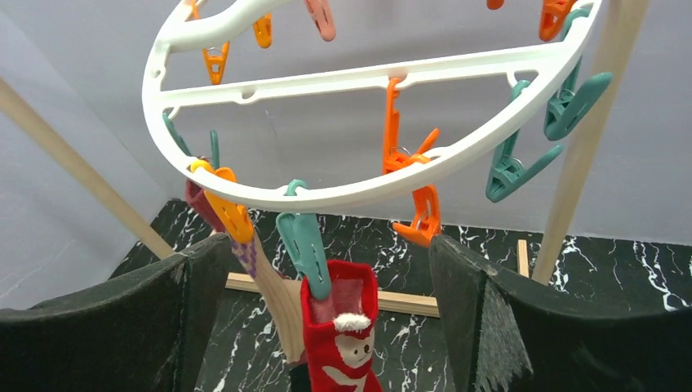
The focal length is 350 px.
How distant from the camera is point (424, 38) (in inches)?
16.80

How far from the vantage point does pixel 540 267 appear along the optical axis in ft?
1.239

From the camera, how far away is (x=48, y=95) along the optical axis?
65.2cm

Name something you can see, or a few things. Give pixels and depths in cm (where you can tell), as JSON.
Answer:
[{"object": "striped sock", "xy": [269, 285]}, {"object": "white ring hanger", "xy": [326, 196]}, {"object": "teal clothespin", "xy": [305, 249], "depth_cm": 21.2}, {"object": "red sock", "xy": [348, 343], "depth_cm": 21.9}]

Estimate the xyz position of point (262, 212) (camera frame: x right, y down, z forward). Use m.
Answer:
(-0.188, 0.029, 0.791)

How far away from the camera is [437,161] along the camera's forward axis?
17.6 centimetres

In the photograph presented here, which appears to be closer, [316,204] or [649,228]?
[316,204]

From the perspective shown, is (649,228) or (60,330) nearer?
(60,330)

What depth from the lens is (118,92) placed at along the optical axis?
26.26 inches

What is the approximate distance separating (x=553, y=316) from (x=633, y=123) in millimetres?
495

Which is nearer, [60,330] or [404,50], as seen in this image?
[60,330]

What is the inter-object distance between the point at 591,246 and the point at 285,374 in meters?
0.522

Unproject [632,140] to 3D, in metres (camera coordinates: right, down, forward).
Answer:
(0.361, -0.075, 0.442)

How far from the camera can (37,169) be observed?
642 mm

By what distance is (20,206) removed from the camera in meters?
0.623

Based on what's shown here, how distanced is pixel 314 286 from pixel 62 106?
2.408ft

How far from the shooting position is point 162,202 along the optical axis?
2.935 ft

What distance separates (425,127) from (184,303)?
470mm
